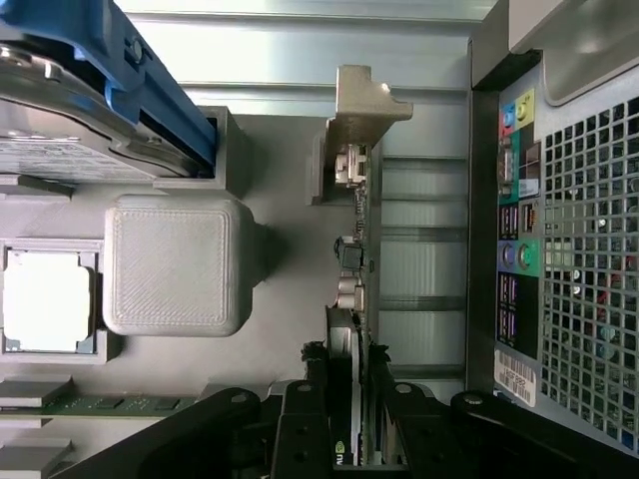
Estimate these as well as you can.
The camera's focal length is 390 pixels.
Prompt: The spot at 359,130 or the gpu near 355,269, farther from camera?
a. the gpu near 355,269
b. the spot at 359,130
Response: a

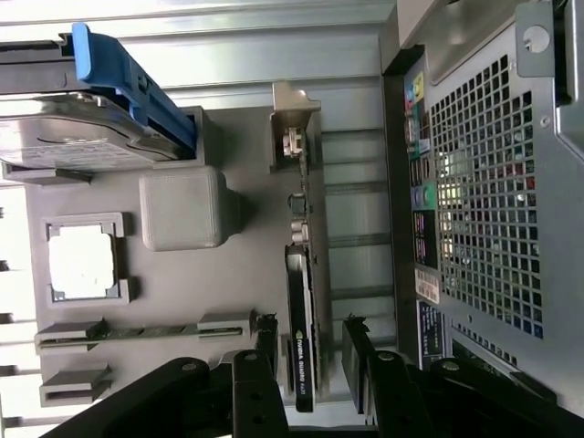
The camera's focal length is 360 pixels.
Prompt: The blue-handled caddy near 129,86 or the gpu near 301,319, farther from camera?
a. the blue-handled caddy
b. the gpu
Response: b

